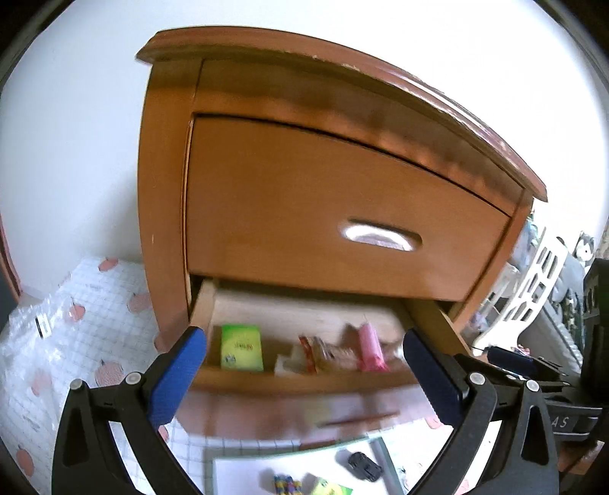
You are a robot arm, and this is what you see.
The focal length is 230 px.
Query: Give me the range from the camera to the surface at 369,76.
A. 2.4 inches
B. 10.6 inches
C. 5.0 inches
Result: C
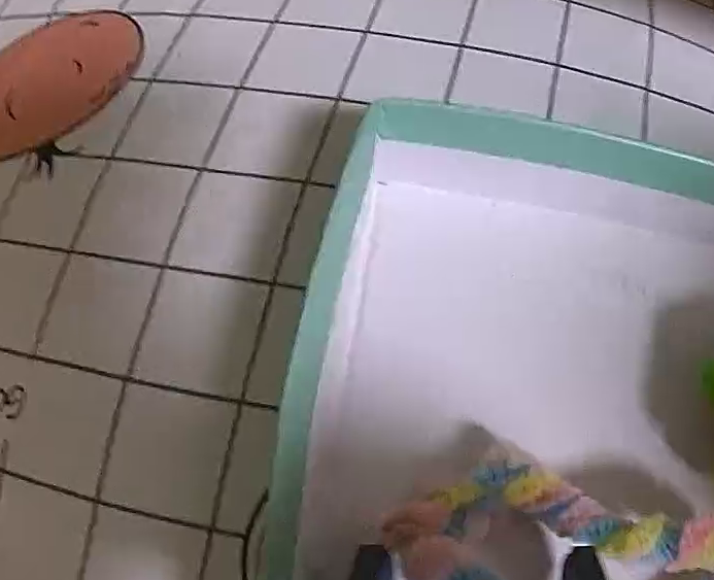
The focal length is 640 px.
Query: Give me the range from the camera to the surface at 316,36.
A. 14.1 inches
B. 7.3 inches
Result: B
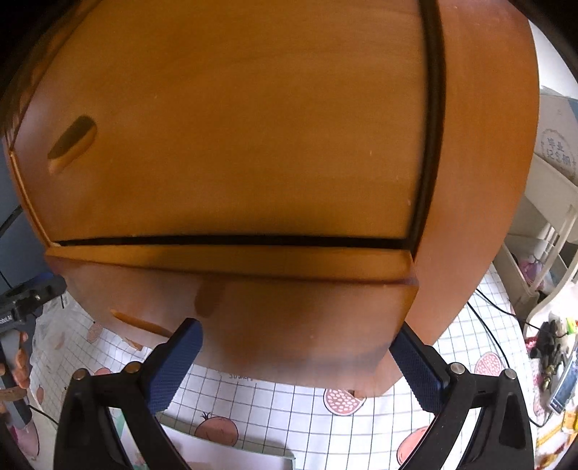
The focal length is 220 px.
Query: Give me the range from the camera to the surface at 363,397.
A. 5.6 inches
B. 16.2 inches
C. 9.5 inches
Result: C
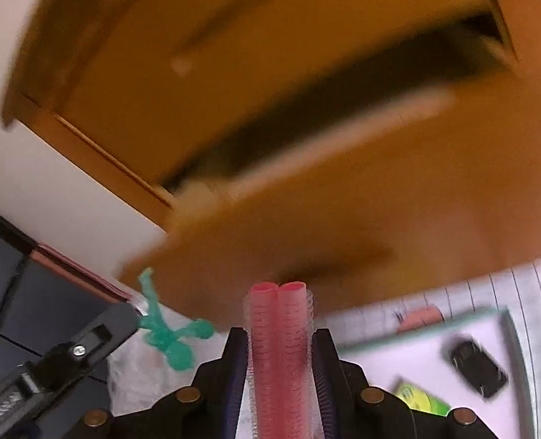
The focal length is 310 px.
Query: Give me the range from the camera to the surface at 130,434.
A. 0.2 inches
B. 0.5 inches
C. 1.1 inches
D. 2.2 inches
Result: D
